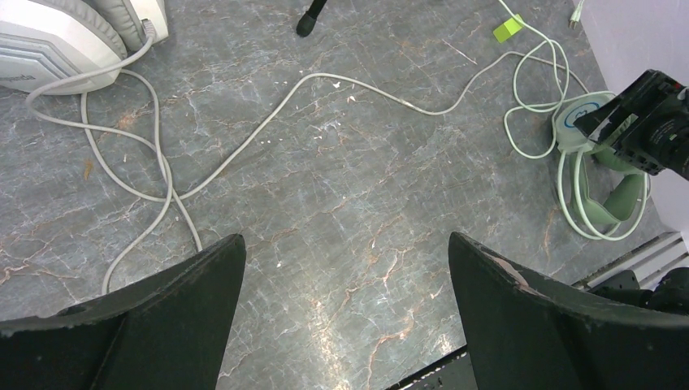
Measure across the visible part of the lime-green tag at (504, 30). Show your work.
Physical size ≈ 4.0 cm
Edges: (496, 37), (517, 22)
Size in pixels = √((517 − 496)² + (37 − 22)²) = 26 px
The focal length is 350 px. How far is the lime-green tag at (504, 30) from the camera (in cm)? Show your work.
Distance = focal length × physical size / size in pixels = 350 × 4.0 / 26 = 53.8 cm
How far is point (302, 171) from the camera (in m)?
0.39
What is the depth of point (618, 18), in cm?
68.9
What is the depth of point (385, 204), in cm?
42.6
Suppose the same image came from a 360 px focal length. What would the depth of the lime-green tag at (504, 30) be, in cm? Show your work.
Distance = focal length × physical size / size in pixels = 360 × 4.0 / 26 = 55.4 cm
